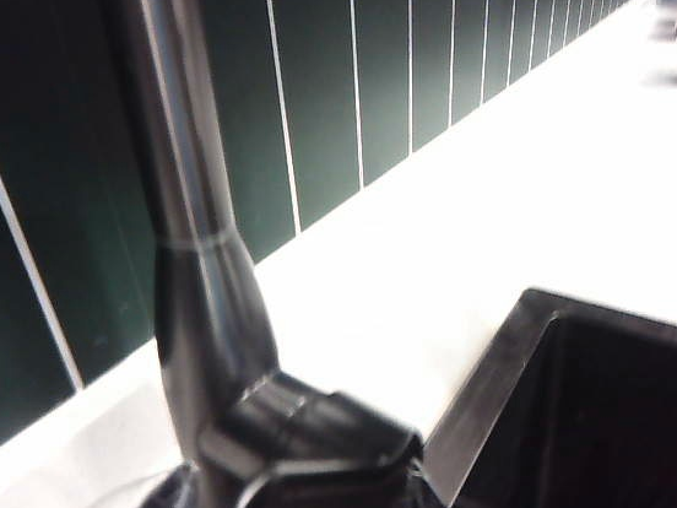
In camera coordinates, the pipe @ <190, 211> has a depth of 16 cm.
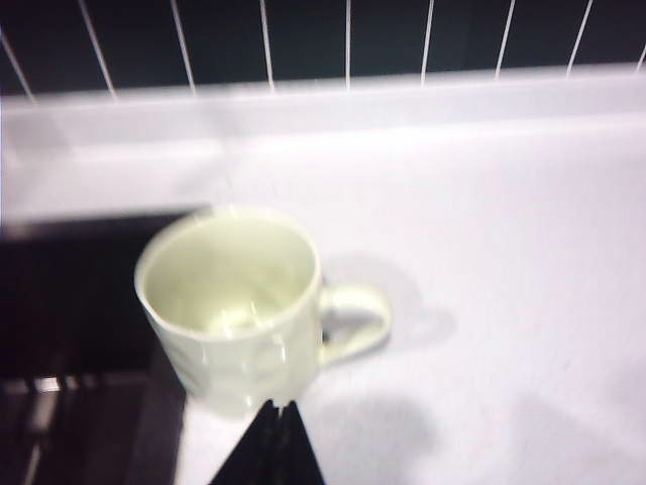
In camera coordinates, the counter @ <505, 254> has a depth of 36 cm.
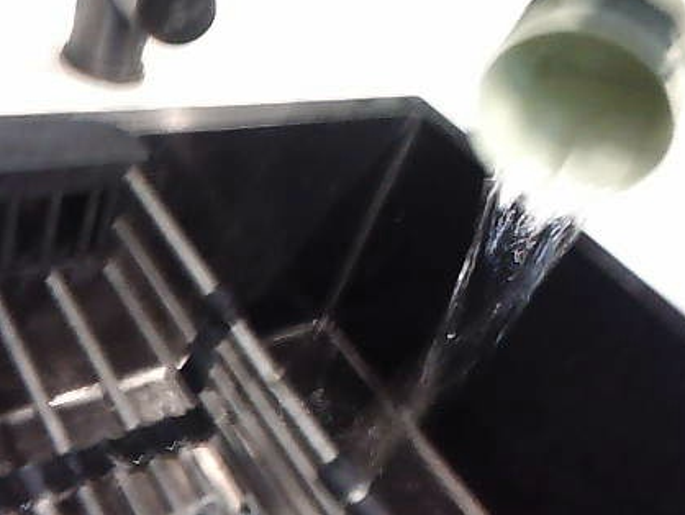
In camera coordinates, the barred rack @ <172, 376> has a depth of 36 cm.
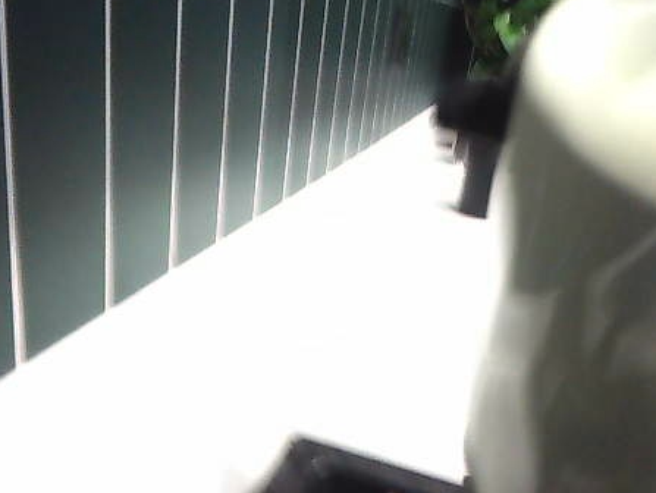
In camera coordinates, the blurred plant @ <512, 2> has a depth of 162 cm.
